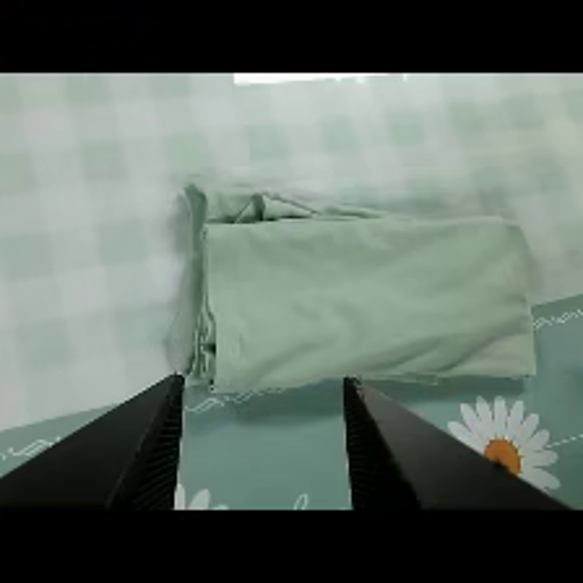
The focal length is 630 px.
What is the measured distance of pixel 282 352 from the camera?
55.5 centimetres

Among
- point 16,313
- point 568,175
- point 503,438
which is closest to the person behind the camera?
point 16,313

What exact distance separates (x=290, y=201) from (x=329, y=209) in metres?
0.040

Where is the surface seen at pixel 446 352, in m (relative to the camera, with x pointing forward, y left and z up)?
(0.597, -0.167, -0.049)

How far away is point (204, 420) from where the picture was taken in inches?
20.46

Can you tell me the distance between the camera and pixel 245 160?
0.601m

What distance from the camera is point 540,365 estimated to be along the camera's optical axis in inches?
24.46

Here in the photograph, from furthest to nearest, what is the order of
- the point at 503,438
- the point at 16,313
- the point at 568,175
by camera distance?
the point at 568,175
the point at 503,438
the point at 16,313

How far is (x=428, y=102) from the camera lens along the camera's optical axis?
676mm

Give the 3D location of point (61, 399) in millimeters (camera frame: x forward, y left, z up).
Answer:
(495, 166, -78)

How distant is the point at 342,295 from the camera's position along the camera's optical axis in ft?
1.923

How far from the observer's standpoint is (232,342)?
0.546m

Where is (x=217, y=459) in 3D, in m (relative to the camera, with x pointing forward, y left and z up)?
(0.514, 0.044, -0.130)

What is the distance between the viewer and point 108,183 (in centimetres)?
55.8

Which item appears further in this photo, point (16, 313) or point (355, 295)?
point (355, 295)

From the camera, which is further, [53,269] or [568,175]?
[568,175]

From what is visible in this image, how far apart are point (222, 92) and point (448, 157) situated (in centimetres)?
24.7

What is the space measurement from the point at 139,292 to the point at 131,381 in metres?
0.077

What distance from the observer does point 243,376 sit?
539 mm

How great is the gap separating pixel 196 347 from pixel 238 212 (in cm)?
13.7

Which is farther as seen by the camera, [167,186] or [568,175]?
[568,175]

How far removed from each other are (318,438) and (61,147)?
34.4cm

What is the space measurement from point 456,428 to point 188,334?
0.261 meters
